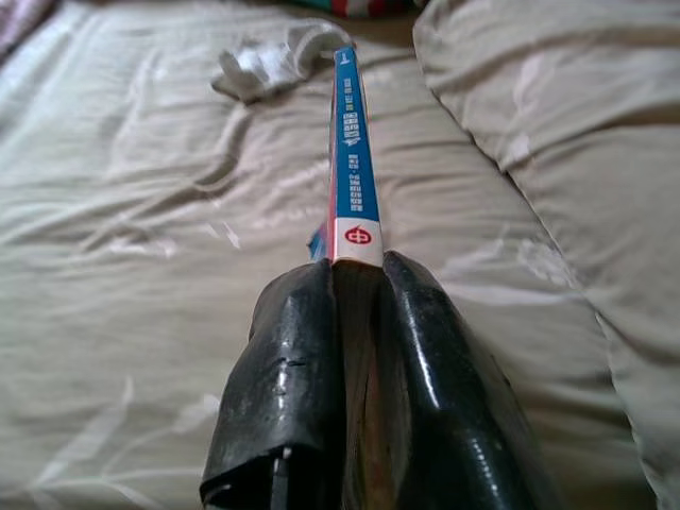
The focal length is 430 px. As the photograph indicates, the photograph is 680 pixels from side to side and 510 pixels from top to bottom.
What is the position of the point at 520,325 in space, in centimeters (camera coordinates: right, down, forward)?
(12.3, 5.0, 28.5)

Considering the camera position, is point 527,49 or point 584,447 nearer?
point 584,447

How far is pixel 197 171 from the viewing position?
461mm

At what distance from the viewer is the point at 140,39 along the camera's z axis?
73.4cm

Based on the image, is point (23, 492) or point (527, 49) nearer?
point (23, 492)

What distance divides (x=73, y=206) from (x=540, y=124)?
1.440 ft

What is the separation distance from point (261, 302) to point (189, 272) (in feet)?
0.950

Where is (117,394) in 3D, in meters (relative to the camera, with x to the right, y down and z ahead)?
(-0.144, 0.094, 0.277)

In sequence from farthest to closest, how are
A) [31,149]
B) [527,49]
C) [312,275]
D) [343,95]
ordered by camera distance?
[31,149]
[527,49]
[343,95]
[312,275]

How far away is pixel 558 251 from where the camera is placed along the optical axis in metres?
0.316

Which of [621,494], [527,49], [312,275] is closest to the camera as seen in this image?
[312,275]

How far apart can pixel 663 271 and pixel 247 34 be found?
69.3 centimetres

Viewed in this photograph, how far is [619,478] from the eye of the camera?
0.728 feet

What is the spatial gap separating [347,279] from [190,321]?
10.06 inches

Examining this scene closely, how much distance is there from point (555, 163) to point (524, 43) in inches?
5.36

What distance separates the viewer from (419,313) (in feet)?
0.225

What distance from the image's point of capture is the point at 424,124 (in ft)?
1.572

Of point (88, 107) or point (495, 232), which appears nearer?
point (495, 232)

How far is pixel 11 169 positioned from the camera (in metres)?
0.486

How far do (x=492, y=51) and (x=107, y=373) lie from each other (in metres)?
0.426

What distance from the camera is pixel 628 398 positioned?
0.219 metres

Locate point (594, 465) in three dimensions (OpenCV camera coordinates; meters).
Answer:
(0.140, 0.116, 0.228)

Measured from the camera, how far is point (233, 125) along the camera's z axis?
524mm
